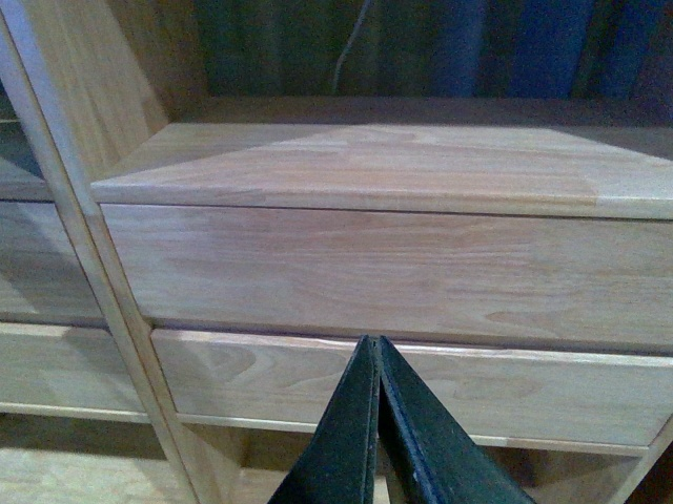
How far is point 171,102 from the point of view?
487 millimetres

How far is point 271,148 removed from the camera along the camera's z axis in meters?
0.414

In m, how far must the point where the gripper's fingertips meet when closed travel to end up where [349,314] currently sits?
0.307

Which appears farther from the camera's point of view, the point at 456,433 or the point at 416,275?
the point at 416,275

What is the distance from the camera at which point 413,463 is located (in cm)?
6.5

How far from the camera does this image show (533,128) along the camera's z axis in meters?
0.462

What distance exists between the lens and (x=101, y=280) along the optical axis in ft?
1.329

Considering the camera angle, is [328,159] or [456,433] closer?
[456,433]

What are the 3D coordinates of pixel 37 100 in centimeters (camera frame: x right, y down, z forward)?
(-22.3, -11.7, 30.8)

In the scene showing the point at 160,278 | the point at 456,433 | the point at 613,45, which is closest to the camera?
the point at 456,433

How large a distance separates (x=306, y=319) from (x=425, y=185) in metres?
0.175

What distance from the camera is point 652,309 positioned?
14.63 inches

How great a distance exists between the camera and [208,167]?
0.375 m

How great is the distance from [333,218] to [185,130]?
0.231 metres

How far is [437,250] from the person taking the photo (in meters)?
0.353

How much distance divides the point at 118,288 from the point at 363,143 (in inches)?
11.20

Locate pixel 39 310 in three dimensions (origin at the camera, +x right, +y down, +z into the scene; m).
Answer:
(-0.320, 0.057, 0.446)

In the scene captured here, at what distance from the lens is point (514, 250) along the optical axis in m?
0.347

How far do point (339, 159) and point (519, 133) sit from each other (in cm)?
20.9

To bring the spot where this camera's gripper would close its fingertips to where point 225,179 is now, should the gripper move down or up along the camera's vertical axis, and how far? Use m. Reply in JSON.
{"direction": "up", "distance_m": 0.088}

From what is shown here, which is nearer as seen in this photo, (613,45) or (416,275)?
(416,275)

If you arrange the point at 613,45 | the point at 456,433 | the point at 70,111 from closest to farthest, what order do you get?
the point at 456,433
the point at 70,111
the point at 613,45

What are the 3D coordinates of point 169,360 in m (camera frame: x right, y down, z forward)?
(-0.189, 0.118, 0.472)

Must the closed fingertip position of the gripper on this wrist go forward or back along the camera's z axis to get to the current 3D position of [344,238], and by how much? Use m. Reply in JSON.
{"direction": "forward", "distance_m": 0.253}

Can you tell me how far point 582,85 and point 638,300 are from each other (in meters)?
0.416

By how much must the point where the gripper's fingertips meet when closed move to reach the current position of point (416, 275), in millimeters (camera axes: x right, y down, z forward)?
(63, -6, 270)

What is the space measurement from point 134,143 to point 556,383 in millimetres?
497
